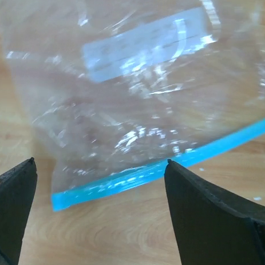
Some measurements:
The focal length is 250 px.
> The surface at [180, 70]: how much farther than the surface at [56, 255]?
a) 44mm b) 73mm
a
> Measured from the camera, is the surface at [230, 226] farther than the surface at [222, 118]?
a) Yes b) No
b
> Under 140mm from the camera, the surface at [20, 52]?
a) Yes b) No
b
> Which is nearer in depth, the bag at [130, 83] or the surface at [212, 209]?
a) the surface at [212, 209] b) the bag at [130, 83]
a
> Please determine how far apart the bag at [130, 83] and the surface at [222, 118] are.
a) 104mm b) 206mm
a
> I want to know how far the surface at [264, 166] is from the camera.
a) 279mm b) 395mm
a
